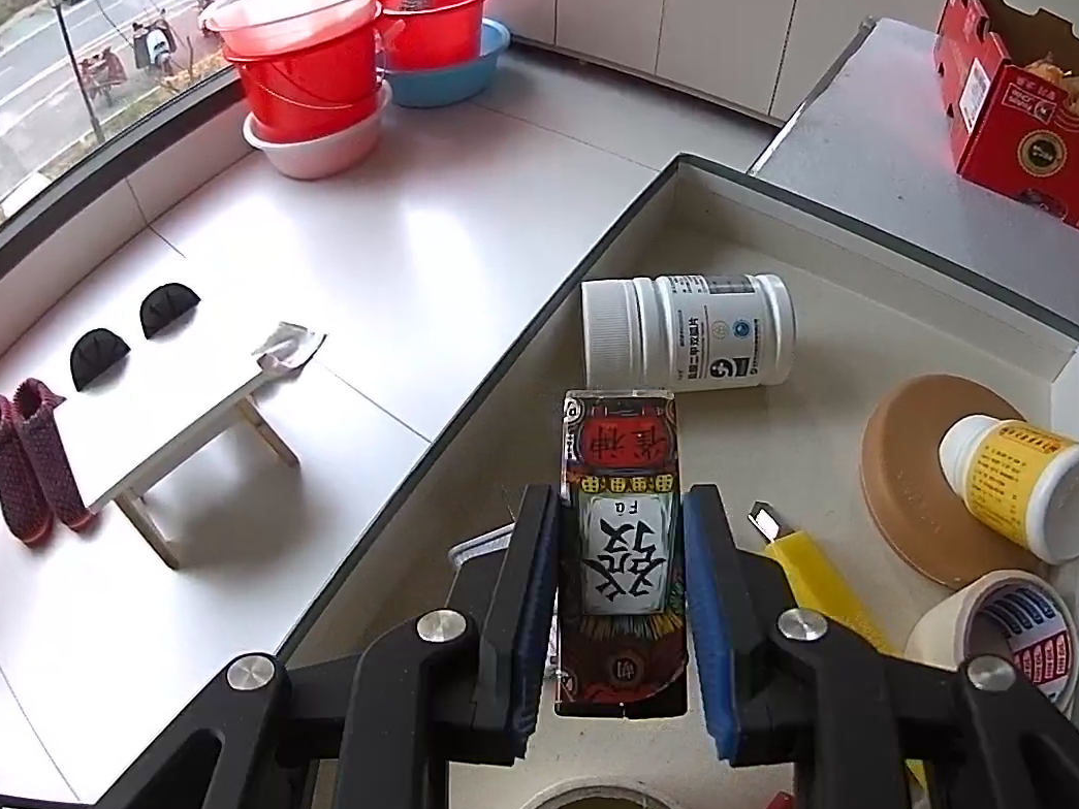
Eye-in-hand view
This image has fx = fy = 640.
Query: If the image were flipped left-to-right, on which side of the white bottle at (683,333) would the brown disc be, left or right?
Result: left
Query: Between the brown disc and the white bottle at (683,333), which has the smaller pixel column number, counting from the image's left edge: the white bottle at (683,333) or the brown disc?
Result: the white bottle
Query: With y pointing up, when moving the mouse from the white bottle at (683,333) to the brown disc, is the vertical offset negative or positive?
Result: negative
